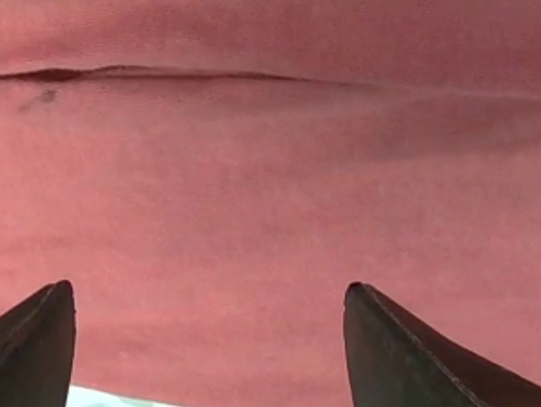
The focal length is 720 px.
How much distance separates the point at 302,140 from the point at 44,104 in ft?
0.223

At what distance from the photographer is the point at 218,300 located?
225 millimetres

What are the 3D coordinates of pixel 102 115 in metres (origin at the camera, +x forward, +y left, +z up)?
(0.186, 0.044, 0.023)

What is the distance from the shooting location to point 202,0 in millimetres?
159

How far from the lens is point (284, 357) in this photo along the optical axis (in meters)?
0.229

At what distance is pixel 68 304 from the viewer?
5.47 inches

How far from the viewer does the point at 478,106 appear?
16.4 cm

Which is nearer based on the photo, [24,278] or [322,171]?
[322,171]

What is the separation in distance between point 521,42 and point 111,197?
11.8cm

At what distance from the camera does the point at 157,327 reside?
0.790ft

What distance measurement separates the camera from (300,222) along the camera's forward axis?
196 millimetres

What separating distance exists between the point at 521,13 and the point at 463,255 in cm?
6.9

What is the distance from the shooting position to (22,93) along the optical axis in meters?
0.181

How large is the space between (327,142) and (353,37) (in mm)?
31

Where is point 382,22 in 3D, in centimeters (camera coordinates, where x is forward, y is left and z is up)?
(15.3, -2.3, 3.8)

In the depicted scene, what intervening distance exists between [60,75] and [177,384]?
0.401ft

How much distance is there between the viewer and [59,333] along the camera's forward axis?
5.11 inches

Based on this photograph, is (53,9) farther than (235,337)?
No

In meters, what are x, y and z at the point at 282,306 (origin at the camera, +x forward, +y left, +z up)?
(0.218, -0.003, -0.031)

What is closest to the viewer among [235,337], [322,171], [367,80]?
[367,80]

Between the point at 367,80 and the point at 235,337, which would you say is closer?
the point at 367,80

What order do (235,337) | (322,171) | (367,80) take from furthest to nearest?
(235,337)
(322,171)
(367,80)

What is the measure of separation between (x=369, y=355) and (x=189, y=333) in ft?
0.391
